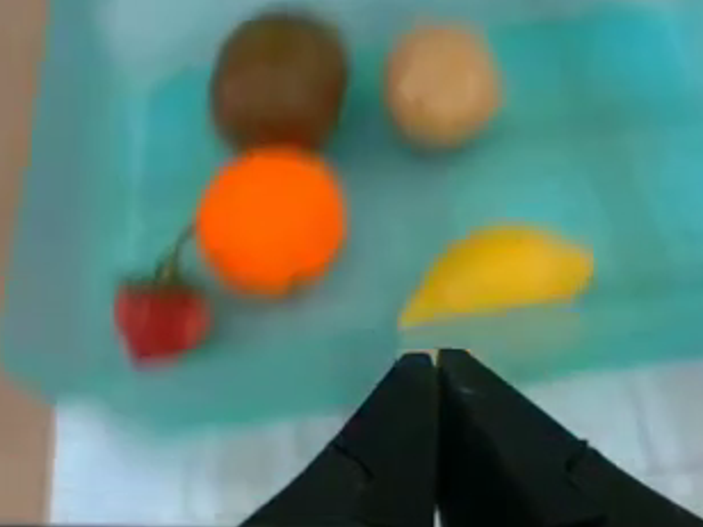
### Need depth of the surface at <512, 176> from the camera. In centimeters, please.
28.6 cm

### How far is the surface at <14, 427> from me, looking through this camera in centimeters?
25.7 cm

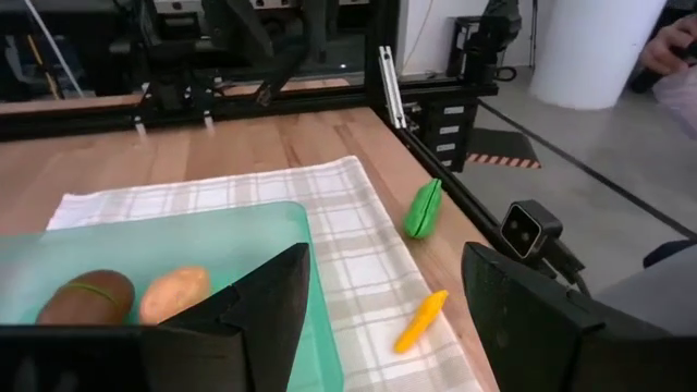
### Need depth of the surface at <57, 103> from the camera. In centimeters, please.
64.0 cm

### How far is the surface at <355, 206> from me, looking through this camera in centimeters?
42.3 cm

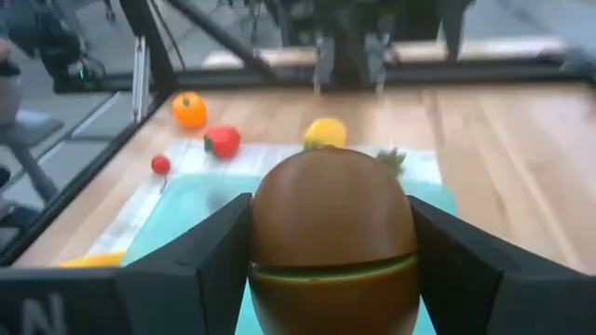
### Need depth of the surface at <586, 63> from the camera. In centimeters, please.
45.6 cm

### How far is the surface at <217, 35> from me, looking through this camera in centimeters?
51.5 cm

